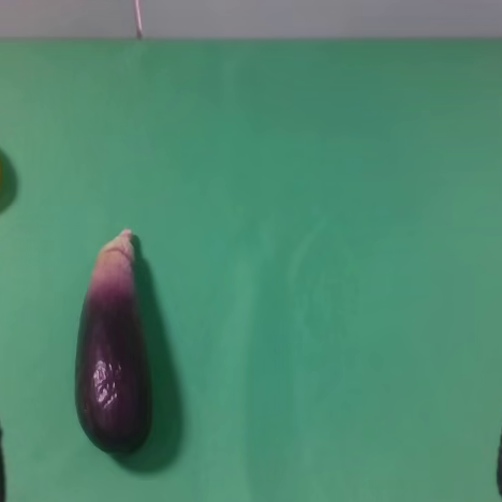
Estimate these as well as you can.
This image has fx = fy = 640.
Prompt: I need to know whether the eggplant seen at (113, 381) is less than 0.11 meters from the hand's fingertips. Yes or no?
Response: No

